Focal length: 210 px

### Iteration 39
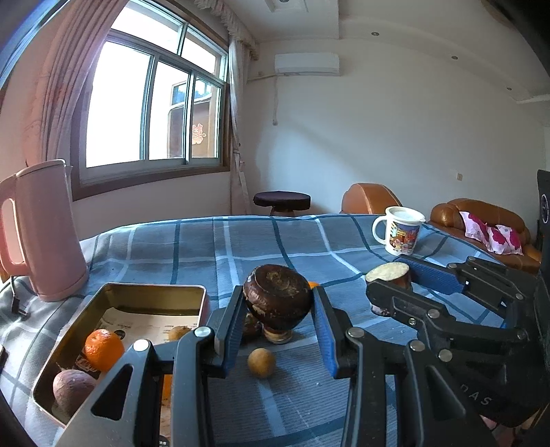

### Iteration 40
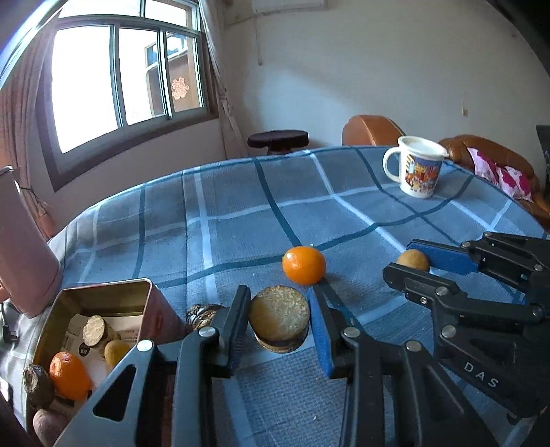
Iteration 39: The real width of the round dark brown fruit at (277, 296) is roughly 4 cm.
